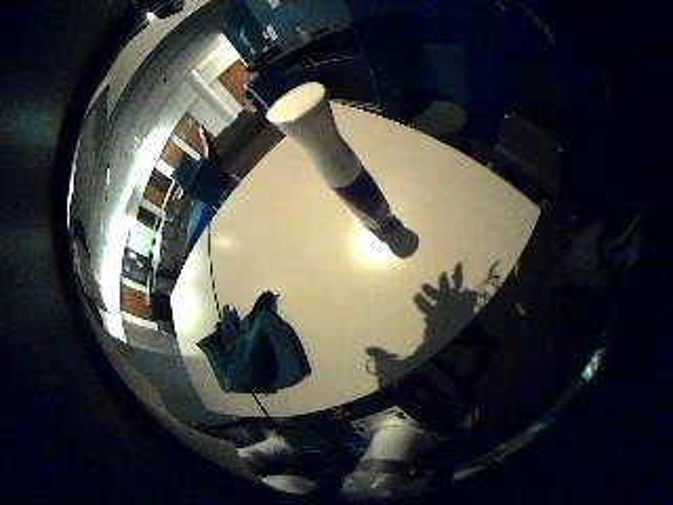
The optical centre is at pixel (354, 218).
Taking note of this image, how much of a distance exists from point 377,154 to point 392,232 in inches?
8.20

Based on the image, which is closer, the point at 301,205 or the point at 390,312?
the point at 390,312

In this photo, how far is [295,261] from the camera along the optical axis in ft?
1.103

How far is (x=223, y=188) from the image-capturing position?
4.660 feet

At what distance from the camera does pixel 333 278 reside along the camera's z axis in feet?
0.955

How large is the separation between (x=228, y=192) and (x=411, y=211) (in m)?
2.829

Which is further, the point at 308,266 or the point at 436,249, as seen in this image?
the point at 308,266

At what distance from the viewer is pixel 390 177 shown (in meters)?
0.343

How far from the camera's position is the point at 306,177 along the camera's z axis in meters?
0.443

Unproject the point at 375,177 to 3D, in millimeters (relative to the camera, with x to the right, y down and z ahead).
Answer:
(41, -80, 358)

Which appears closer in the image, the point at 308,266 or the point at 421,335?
the point at 421,335

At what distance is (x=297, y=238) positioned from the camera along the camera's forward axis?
361mm

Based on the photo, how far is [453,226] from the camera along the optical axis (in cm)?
25.5

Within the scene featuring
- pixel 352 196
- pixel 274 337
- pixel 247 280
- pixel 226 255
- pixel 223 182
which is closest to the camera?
pixel 352 196

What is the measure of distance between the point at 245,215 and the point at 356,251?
450 millimetres

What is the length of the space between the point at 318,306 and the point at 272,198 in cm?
35.3

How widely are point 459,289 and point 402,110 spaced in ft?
4.351

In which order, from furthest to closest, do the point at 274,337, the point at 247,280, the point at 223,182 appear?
the point at 223,182, the point at 247,280, the point at 274,337

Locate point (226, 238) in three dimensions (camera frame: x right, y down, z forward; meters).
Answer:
(-0.504, 0.102, 0.485)

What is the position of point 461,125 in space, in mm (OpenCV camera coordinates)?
(756, -634, 920)

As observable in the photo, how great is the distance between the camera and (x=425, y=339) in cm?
19.4

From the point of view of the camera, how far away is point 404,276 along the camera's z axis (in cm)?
25.0

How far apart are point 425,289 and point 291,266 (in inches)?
11.22
